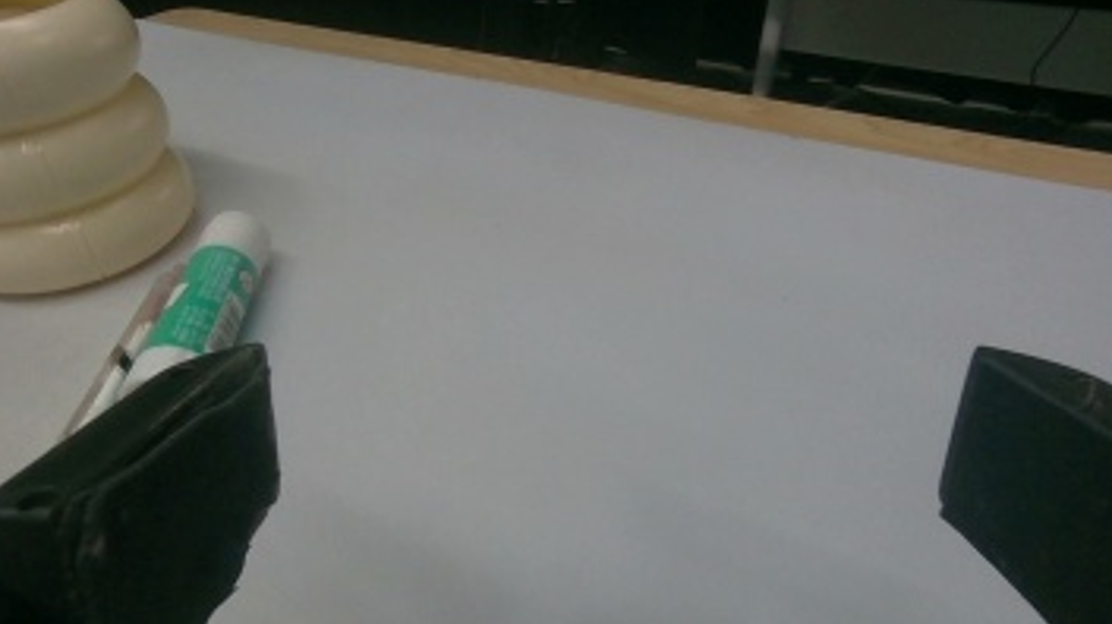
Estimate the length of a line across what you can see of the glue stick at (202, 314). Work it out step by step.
Physical size ≈ 2.4 cm
Edges: (171, 298), (235, 332)
Size in the image = √((235 − 171)² + (332 − 298)²) = 72 px
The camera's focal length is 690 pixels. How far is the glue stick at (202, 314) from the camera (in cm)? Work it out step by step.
Depth = focal length × physical size / size in the image = 690 × 2.4 / 72 = 23.0 cm
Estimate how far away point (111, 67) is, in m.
0.25
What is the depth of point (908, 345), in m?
0.24
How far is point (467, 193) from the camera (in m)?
0.33
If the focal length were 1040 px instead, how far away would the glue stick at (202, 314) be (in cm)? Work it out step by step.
Depth = focal length × physical size / size in the image = 1040 × 2.4 / 72 = 34.7 cm
